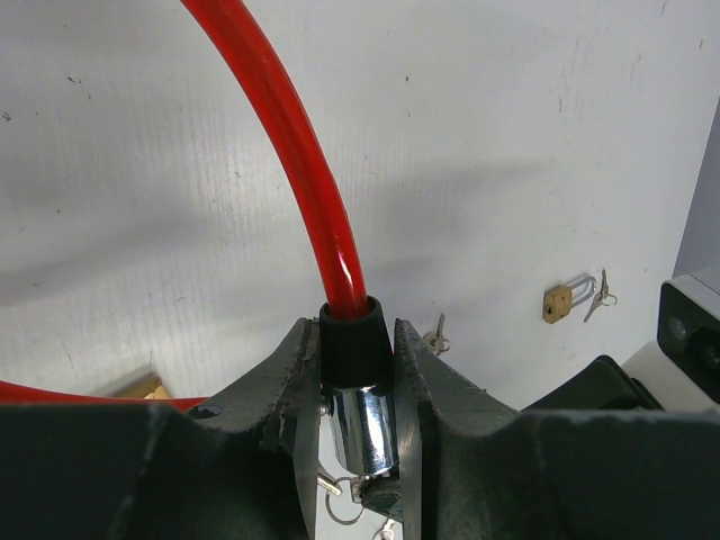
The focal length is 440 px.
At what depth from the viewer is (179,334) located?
0.740 ft

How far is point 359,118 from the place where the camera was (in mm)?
247

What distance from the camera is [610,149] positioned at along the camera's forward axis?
0.394m

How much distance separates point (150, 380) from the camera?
0.220 metres

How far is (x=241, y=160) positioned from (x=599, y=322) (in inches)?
16.73

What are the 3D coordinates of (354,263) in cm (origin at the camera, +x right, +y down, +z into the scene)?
(-0.2, -0.3, 12.9)

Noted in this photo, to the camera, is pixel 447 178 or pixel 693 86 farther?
pixel 693 86

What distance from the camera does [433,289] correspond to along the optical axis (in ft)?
1.048

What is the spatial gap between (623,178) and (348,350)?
0.406 m

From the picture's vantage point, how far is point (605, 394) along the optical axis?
0.188 m

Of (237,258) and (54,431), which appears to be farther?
(237,258)

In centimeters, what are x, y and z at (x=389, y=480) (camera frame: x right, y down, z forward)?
(1.2, 8.6, 18.3)

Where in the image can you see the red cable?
(295, 147)

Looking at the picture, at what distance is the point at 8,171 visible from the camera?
0.169 m

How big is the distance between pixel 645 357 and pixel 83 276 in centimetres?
25.7

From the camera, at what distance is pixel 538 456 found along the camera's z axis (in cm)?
3.1

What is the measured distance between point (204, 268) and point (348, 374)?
4.84 inches

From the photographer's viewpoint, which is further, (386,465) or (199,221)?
(199,221)
